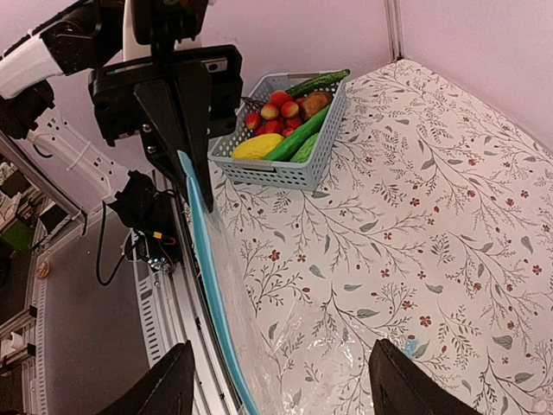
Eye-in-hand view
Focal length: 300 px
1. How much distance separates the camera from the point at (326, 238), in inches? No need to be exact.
The camera is 18 in from the point at (326, 238).
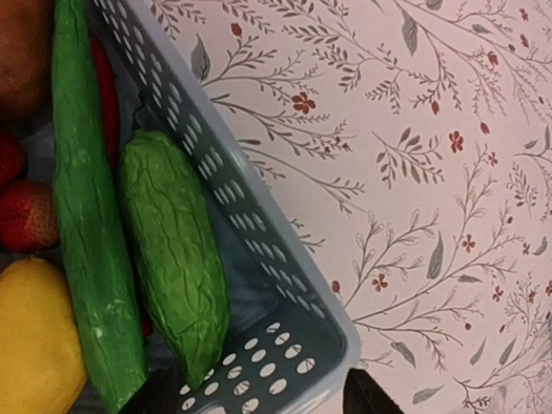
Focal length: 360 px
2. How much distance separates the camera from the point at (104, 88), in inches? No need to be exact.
The camera is 6 in from the point at (104, 88).
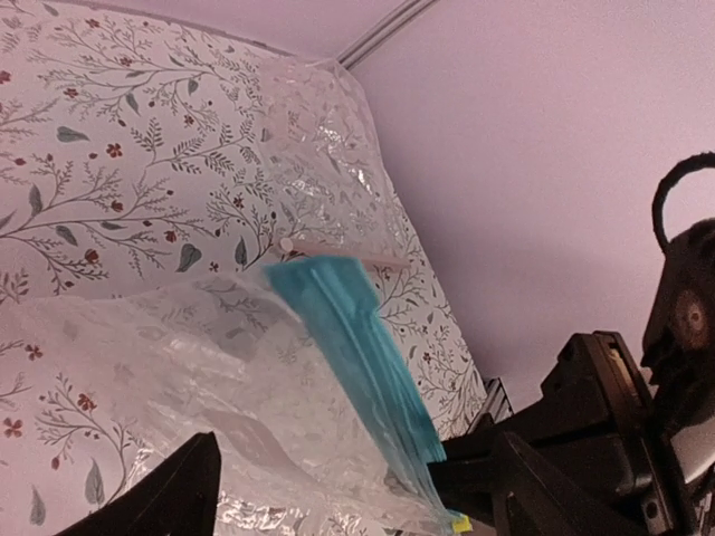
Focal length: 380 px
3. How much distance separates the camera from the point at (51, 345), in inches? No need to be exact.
The camera is 8 in from the point at (51, 345).
